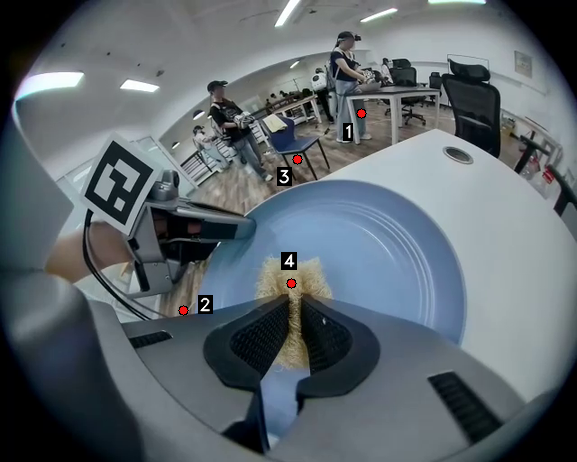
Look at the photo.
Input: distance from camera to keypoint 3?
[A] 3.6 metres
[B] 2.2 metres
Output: [B] 2.2 metres
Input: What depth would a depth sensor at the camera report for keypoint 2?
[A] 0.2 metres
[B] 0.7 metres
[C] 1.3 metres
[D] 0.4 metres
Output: [C] 1.3 metres
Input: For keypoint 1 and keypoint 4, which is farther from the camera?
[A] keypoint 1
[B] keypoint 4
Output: [A] keypoint 1
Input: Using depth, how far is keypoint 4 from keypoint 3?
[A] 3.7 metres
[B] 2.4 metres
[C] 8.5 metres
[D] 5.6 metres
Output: [B] 2.4 metres
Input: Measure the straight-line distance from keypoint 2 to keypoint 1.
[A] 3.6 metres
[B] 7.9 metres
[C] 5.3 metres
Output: [A] 3.6 metres
